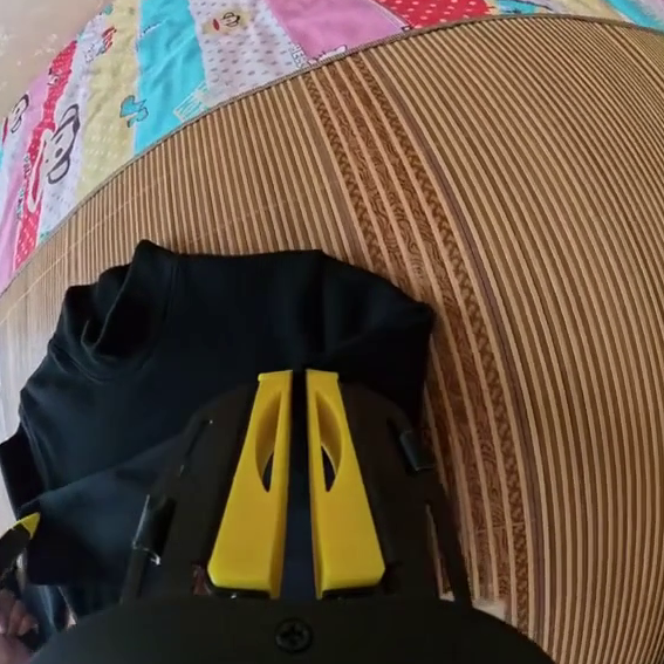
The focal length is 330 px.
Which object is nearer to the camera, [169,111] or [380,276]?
[380,276]

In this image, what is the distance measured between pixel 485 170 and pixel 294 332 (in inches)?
8.74

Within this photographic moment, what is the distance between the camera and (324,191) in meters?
0.30

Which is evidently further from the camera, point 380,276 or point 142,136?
point 142,136

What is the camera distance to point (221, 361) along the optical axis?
275mm

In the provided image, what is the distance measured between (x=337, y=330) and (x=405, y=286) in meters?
0.07

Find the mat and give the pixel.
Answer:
(610, 278)

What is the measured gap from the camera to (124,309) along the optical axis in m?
0.30

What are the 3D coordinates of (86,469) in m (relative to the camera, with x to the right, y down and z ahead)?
(-0.297, 0.158, 0.297)

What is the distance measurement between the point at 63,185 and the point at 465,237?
2.161ft

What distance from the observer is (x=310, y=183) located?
30.6 cm

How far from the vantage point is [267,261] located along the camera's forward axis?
27.8cm

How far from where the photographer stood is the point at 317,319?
0.26 metres

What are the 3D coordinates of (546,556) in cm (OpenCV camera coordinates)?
(18.4, 17.2, 19.5)

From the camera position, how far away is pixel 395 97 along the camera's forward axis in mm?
296

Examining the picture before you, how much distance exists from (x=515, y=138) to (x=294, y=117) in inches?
8.89

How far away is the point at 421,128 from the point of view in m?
0.28

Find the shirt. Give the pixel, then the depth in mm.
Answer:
(199,336), 284 mm

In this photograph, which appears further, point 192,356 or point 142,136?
point 142,136
